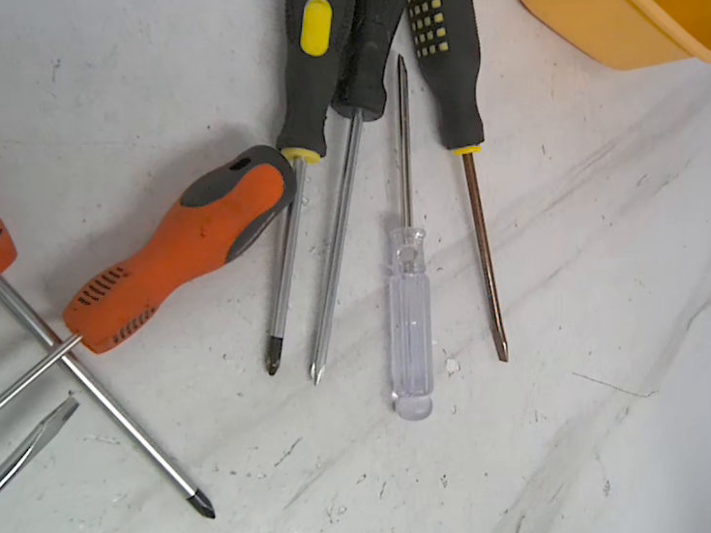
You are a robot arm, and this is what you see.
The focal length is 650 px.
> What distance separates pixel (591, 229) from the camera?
About 383 millimeters
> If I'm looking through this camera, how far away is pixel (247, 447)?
About 233 millimeters
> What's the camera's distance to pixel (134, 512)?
About 209 millimeters
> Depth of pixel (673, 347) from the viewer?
About 445 millimeters
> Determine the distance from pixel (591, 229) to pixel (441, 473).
About 173 millimeters
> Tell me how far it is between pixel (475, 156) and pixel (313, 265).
About 111 millimeters
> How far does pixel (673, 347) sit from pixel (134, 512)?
About 376 millimeters
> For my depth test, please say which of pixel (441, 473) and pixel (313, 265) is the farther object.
Pixel (441, 473)
